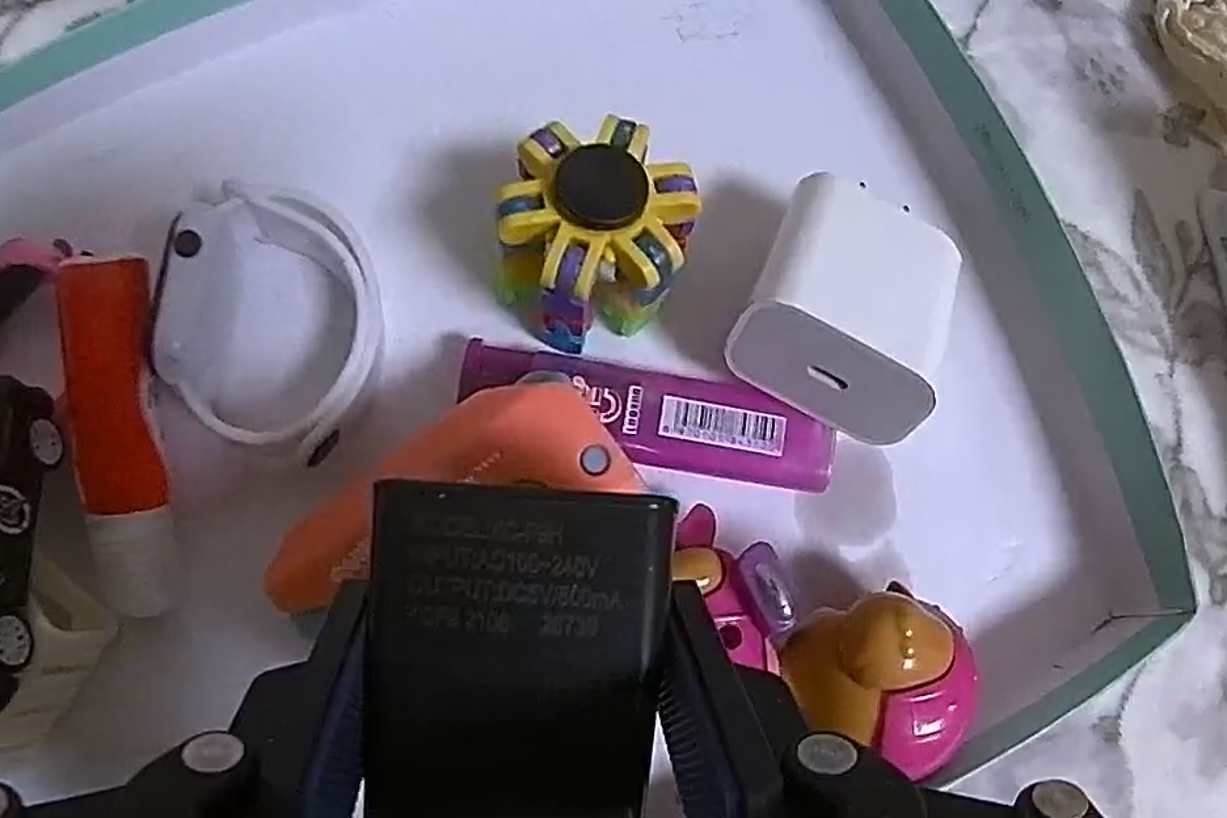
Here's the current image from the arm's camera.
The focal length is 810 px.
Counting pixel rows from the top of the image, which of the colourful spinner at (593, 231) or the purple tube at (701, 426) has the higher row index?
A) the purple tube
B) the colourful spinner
A
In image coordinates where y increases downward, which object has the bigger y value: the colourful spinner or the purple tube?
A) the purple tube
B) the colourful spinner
A
